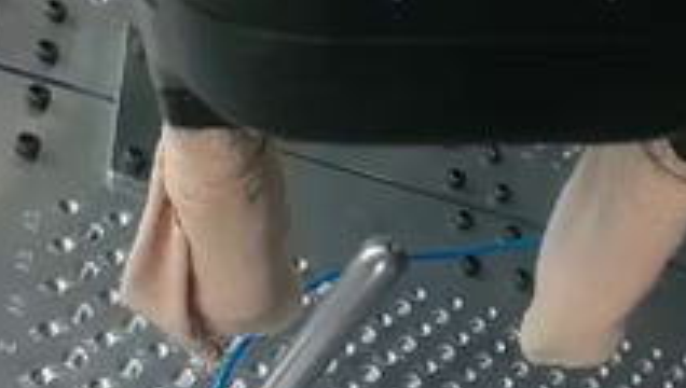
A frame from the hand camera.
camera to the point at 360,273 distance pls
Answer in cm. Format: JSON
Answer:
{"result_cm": 22.4}
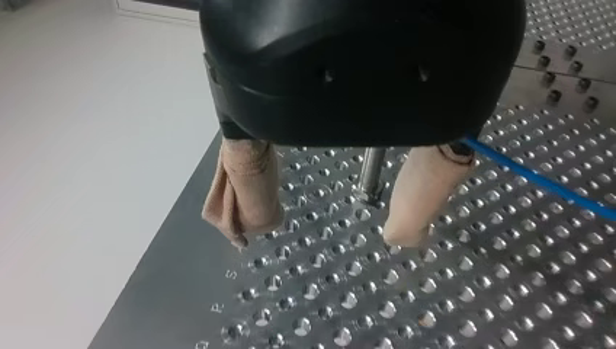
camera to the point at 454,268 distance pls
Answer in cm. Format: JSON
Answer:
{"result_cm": 24.8}
